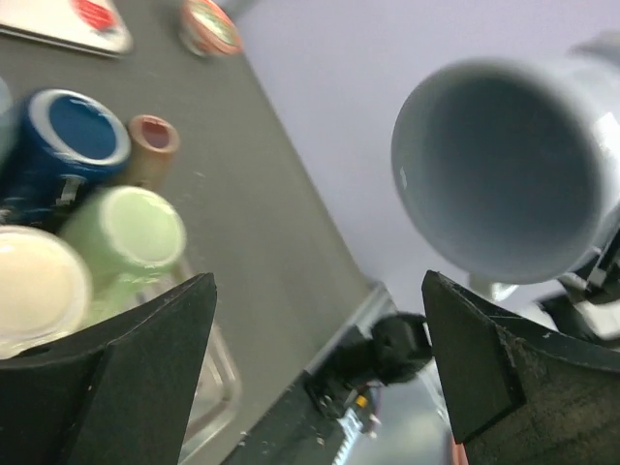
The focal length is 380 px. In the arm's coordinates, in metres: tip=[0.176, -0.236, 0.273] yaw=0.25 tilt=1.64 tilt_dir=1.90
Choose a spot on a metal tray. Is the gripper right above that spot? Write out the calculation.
Metal tray: at (218, 391)
Where the gripper would land: (38, 426)
Gap right in the image ≈ 0.147 m
Gap up in the image ≈ 0.075 m
Image right, in the arm's axes = (cos(yaw), sin(yaw)) = (cos(0.25), sin(0.25)) = (0.969, 0.247)
Image up, in the arm's axes = (-sin(yaw), cos(yaw)) = (-0.247, 0.969)
Move = gap right × image right + gap up × image up = 0.147 × (0.969, 0.247) + 0.075 × (-0.247, 0.969) = (0.124, 0.109) m
Goal = tip + move = (0.176, -0.236) + (0.124, 0.109) = (0.300, -0.127) m
Distance to move = √(0.124² + 0.109²) = 0.165 m
Lined up (within 0.02 m)? 0.165 ≥ 0.02, so no
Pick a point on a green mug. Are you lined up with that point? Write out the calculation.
Green mug: at (126, 232)
Where the gripper would land: (38, 426)
Gap right in the image ≈ -0.032 m (measured parallel to the ground, though from here the point appears right of the landing spot)
Gap up in the image ≈ 0.113 m
Image right, in the arm's axes = (cos(yaw), sin(yaw)) = (cos(0.25), sin(0.25)) = (0.969, 0.247)
Image up, in the arm's axes = (-sin(yaw), cos(yaw)) = (-0.247, 0.969)
Move = gap right × image right + gap up × image up = -0.032 × (0.969, 0.247) + 0.113 × (-0.247, 0.969) = (-0.059, 0.102) m
Goal = tip + move = (0.176, -0.236) + (-0.059, 0.102) = (0.117, -0.134) m
Distance to move = √((-0.059)² + 0.102²) = 0.118 m
Lined up (within 0.02 m)? 0.118 ≥ 0.02, so no
